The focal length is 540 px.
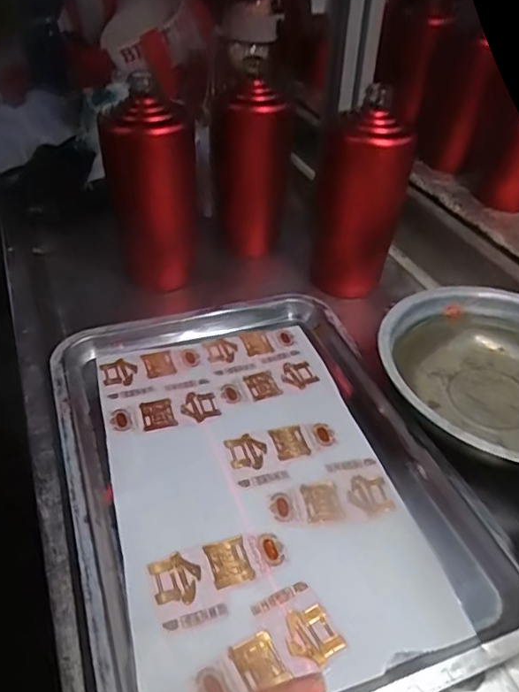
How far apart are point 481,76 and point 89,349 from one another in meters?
0.643

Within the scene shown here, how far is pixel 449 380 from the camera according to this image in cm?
48.5

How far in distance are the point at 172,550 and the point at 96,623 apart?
6.6 centimetres

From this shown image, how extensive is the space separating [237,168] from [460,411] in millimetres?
360

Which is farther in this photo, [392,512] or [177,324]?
[177,324]

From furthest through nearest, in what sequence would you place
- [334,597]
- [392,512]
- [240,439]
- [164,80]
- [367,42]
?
[164,80], [367,42], [240,439], [392,512], [334,597]

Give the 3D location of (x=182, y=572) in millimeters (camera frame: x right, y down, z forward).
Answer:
(-48, 142, 342)

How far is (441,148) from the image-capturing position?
85.2 cm

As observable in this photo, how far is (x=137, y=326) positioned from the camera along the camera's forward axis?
0.504m

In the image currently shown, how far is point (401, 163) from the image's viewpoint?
520 mm

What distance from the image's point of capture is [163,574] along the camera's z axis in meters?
0.340

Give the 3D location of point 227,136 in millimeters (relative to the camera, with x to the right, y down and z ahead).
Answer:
(-35, -228, 594)

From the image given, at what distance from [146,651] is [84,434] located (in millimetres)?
167

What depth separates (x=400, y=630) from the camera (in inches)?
12.69

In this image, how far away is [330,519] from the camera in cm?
38.0

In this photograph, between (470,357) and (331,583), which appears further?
(470,357)

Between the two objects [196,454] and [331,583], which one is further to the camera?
[196,454]

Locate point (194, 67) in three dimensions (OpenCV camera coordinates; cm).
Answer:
(-10.4, -44.8, 87.9)

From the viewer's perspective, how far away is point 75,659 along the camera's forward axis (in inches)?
11.77

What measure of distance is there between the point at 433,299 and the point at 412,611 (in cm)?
27.9

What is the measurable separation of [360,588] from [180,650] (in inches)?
4.54

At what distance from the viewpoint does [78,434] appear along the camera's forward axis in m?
0.406

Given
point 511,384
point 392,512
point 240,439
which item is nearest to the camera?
point 392,512
